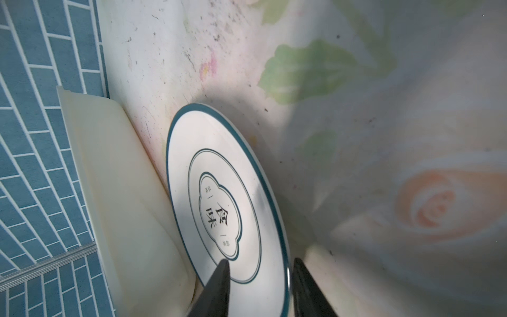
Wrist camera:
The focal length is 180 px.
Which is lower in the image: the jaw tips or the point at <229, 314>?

The point at <229, 314>.

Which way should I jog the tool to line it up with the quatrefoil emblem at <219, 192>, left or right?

Left.

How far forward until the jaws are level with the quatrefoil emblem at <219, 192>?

Around 2.4 inches.

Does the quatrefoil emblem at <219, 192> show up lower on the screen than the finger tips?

No.

